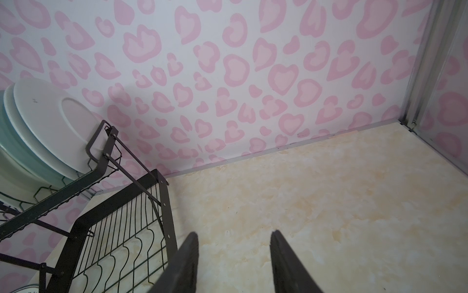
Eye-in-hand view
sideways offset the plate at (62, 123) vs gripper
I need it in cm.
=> 28.2cm left
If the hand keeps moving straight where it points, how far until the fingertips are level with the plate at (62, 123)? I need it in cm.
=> About 19.2cm
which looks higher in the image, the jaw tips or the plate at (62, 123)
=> The plate at (62, 123)
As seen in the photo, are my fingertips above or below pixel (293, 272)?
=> Above
